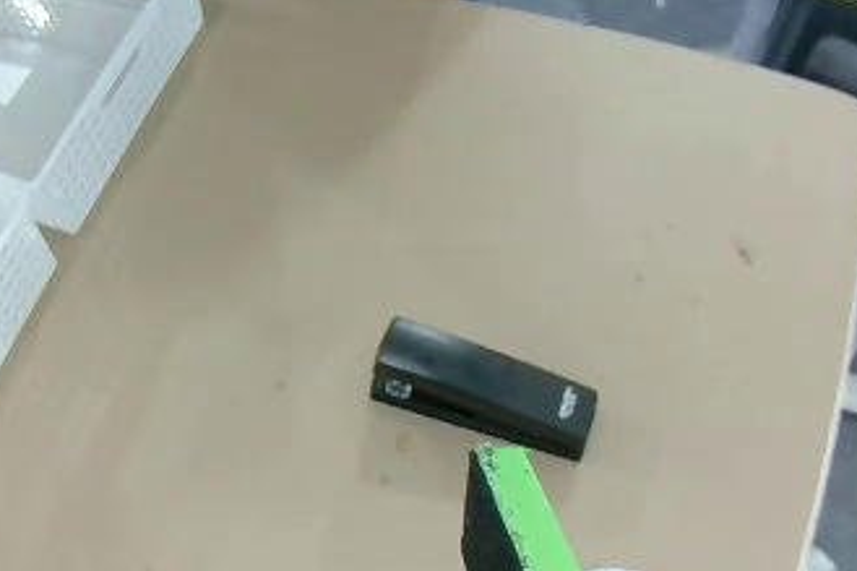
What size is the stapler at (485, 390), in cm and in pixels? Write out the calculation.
Physical size: about 11.3 cm
Endpoints: (375, 354), (590, 426)
Apparent size = sqrt((590 - 375)^2 + (426 - 354)^2) = 227 px
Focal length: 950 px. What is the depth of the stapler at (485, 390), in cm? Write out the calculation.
Distance = focal length * physical size / apparent size = 950 * 11.3 / 227 = 47.3 cm
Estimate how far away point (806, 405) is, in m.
0.457
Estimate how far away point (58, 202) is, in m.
0.566
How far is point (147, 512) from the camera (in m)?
0.503
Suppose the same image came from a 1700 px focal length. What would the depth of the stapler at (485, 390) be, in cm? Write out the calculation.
Distance = focal length * physical size / apparent size = 1700 * 11.3 / 227 = 84.6 cm
